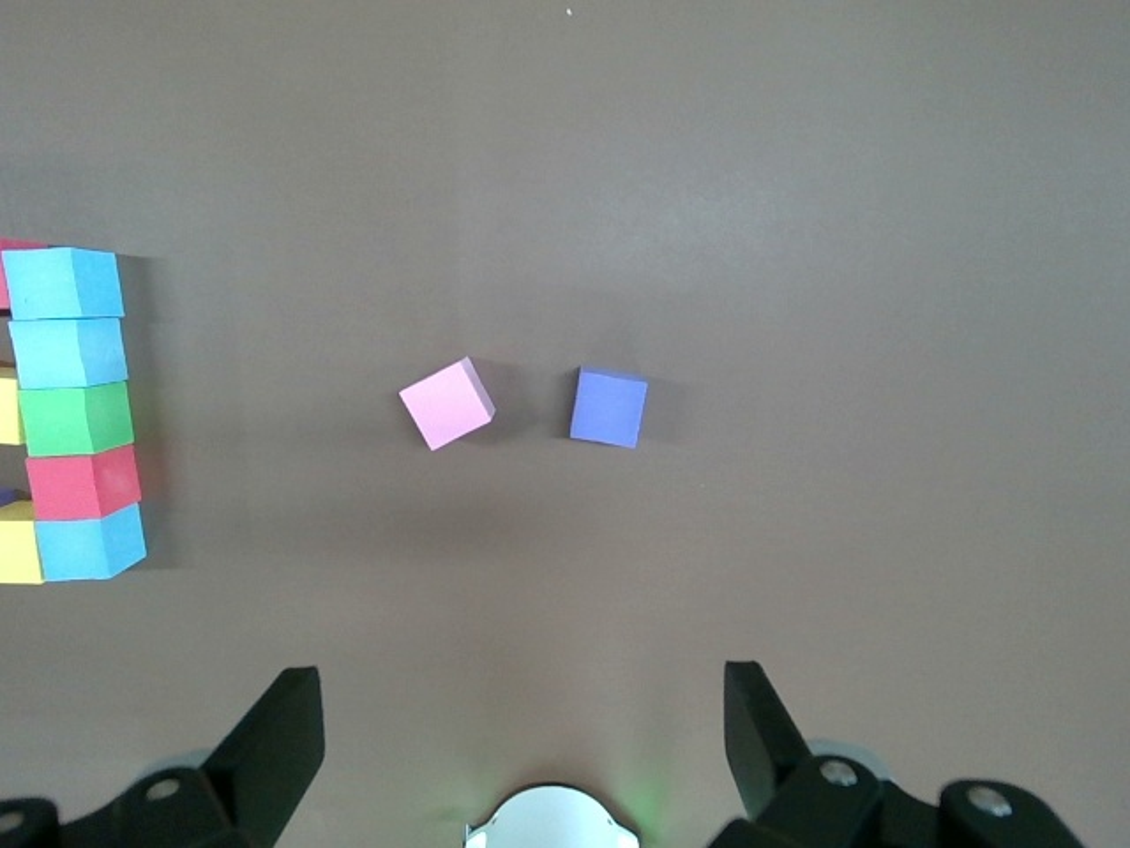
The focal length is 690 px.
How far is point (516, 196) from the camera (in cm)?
62.9
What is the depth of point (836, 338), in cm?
65.1
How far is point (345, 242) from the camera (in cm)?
63.6
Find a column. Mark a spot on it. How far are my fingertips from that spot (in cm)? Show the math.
Where the fingertips would meet: at (523, 675), depth ≈ 16.4 cm
Column: at (69, 421), depth ≈ 60.4 cm
Ahead = object depth - fingertip depth = 60.4 - 16.4 = 44.0 cm
Right of the fingertips ≈ -43.5 cm
Down from the fingertips ≈ -6.5 cm
Straight-line distance = sqrt(ahead^2 + right^2 + down^2) = sqrt(44.0^2 + (-43.5)^2 + (-6.5)^2) = 62.2 cm
